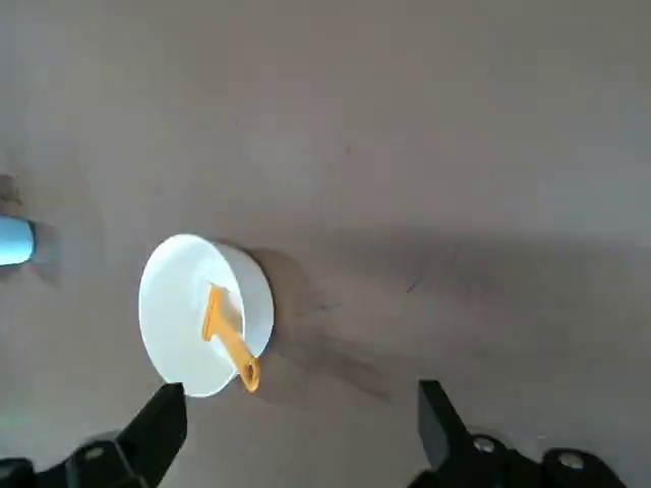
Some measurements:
how far is the orange brush at [229, 340] away from the gripper tips
Report lengths in metres. Answer in a sentence. The gap between the jaw tips and the orange brush at [229, 340] is about 0.132 m.
how far left-right is the small white plate at [199, 313] relative to the hand
Report lengths in metres. Answer in a sentence. Laterally, the small white plate at [199, 313] lies away from the gripper tips by 0.099 m to the left.
What is the depth gap between the gripper fingertips and the small white plate at [199, 313], along the approach direction only, in metres? Answer in a sentence. Moving straight along its axis, the tool tip reaches the level of the small white plate at [199, 313] after 0.173 m.
